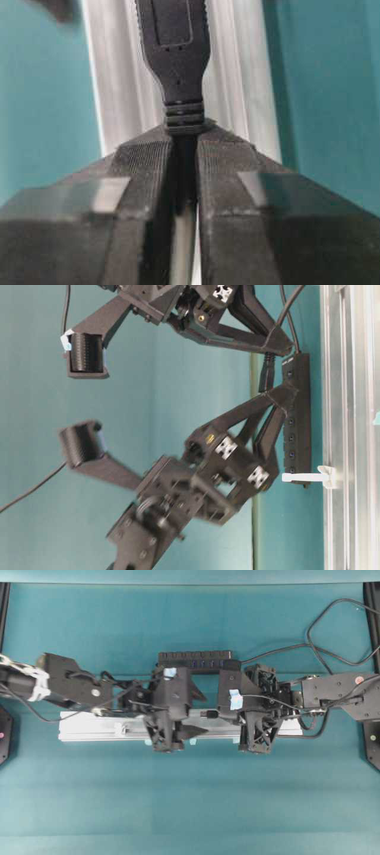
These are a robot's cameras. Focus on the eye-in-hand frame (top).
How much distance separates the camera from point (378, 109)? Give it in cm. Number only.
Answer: 25.3
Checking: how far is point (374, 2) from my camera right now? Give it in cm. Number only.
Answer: 25.0
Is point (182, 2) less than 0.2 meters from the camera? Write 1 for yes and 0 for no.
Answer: 1
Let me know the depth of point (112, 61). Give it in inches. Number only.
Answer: 8.7
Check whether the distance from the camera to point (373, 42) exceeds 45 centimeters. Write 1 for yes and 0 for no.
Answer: 0
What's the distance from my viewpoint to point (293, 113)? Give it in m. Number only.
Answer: 0.251
